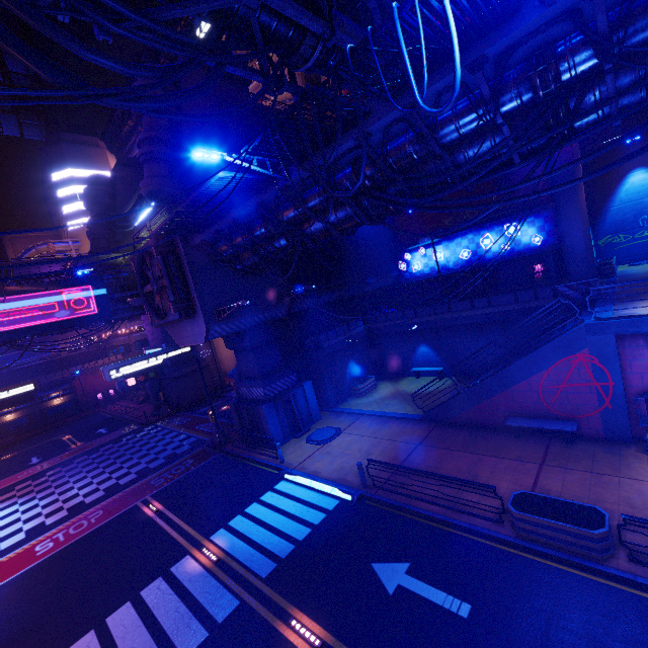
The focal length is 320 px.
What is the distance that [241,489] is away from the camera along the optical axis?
16016mm

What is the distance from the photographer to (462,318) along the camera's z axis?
21328 millimetres

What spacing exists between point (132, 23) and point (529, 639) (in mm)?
14733

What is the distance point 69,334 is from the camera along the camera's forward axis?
50.2m

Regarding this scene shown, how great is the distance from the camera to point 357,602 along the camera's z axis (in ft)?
29.0

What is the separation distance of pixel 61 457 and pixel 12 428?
71.7ft

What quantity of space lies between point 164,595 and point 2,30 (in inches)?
570

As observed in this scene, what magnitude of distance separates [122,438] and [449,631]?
31.0 meters

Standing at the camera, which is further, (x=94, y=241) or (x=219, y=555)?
(x=94, y=241)

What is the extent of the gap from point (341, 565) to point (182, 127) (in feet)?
84.4

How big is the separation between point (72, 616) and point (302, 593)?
8197 mm

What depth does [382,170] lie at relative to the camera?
9.24 m

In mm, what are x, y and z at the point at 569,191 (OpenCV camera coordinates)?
(16056, -8641, 21188)

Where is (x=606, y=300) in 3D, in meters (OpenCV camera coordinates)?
(13.70, -1.15, 15.69)

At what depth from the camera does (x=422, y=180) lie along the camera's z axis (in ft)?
32.3

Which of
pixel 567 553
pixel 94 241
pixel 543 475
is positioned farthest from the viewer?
pixel 94 241

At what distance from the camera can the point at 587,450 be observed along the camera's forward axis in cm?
1216

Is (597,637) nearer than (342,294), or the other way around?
(597,637)

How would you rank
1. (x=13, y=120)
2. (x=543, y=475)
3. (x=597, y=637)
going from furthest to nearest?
(x=13, y=120)
(x=543, y=475)
(x=597, y=637)

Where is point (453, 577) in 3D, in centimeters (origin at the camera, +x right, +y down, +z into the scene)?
(353, 694, 886)

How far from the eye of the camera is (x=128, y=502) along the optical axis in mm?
17641

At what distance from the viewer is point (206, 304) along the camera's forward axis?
16.7 m

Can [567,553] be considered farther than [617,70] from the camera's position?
Yes
